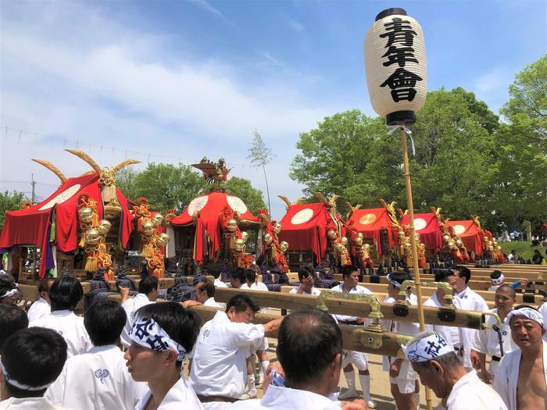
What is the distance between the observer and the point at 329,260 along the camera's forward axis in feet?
56.3

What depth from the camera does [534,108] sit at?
20328 millimetres

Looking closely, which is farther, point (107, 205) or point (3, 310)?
point (107, 205)

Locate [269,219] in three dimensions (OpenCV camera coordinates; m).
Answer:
(-0.16, 0.55, 14.42)

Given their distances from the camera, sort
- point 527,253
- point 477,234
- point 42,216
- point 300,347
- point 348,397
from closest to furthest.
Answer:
point 300,347 < point 348,397 < point 42,216 < point 477,234 < point 527,253

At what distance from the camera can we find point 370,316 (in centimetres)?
316

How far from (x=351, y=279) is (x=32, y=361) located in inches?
179

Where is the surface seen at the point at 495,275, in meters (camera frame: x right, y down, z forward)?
(4.24, 1.34, 7.43)

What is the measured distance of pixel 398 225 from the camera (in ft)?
57.8

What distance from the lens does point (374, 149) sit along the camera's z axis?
2806 cm

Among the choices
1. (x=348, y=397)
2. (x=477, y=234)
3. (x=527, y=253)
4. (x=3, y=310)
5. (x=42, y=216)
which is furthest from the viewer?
(x=527, y=253)

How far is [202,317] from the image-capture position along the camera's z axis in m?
3.93

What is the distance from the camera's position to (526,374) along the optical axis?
2.86m

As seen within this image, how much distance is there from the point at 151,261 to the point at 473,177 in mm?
20551

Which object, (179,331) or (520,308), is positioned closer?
(179,331)

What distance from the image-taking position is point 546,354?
285 cm

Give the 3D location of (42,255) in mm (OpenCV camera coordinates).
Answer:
(-5255, 1156, 8867)

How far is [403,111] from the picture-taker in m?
4.48

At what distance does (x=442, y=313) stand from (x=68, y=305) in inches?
124

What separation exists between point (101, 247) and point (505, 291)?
25.8ft

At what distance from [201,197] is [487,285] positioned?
986 cm

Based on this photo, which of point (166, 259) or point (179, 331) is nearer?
point (179, 331)

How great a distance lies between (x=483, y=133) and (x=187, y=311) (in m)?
29.0
